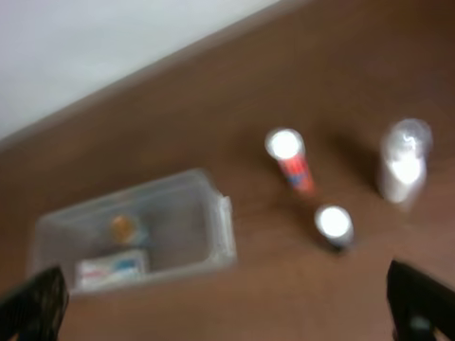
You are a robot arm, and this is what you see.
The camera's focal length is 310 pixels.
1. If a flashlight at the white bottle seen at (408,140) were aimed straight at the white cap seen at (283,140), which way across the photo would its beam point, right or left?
left
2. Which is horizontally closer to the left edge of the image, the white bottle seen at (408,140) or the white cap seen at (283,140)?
the white cap
